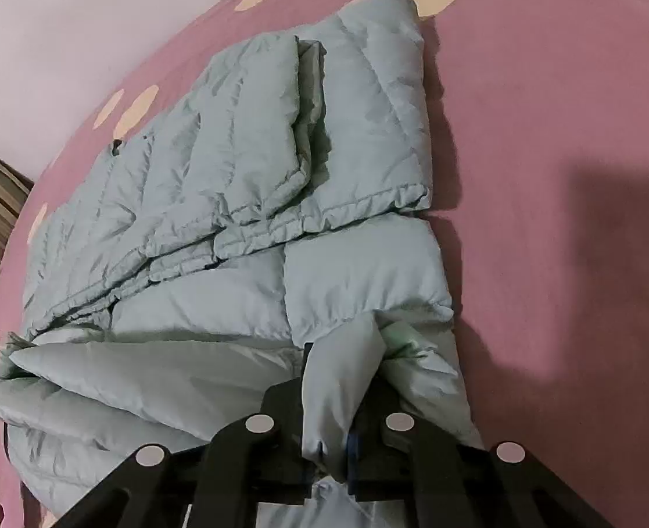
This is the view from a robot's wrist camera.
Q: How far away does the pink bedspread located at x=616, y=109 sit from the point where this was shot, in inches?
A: 4.0
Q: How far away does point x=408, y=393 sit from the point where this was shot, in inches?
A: 3.8
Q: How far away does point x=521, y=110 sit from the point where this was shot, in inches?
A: 5.0
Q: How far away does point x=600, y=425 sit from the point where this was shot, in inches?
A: 2.8
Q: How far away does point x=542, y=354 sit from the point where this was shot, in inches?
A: 3.5
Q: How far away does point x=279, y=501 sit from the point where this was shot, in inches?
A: 2.6
